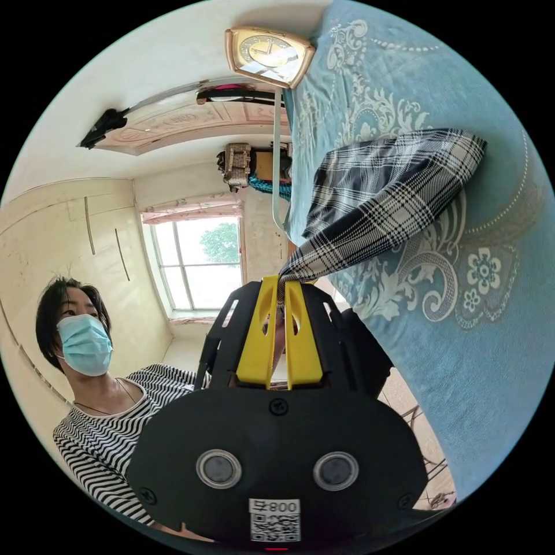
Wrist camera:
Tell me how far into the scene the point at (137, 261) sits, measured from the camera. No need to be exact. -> 218 centimeters
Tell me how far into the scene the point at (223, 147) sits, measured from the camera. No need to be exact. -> 137 centimeters
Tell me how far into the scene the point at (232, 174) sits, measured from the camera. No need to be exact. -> 140 centimeters
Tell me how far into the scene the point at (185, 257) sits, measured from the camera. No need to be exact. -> 266 centimeters
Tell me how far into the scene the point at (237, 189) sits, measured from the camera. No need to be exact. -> 188 centimeters
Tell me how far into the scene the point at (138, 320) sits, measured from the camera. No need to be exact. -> 212 centimeters
